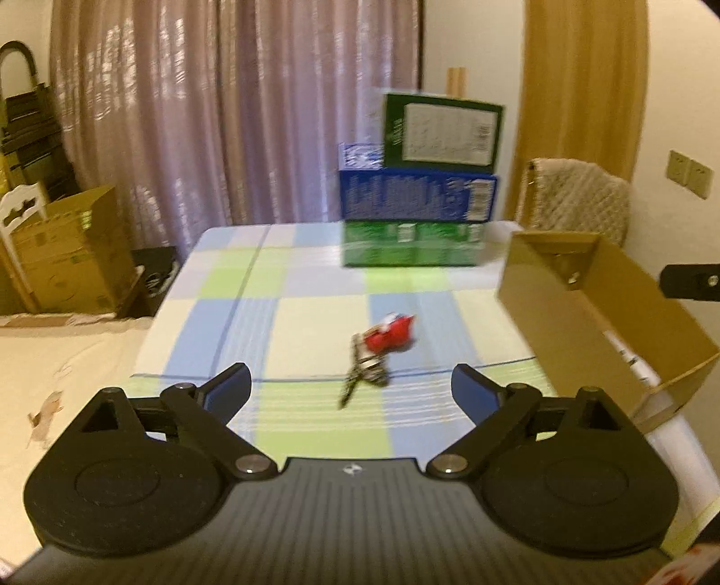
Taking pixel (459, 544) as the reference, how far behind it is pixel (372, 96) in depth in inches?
49.8 inches
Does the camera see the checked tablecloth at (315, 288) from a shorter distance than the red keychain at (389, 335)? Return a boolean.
false
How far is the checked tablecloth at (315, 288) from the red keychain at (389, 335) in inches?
7.4 inches
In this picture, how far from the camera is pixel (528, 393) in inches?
3.4 inches
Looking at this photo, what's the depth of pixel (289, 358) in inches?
17.5 inches
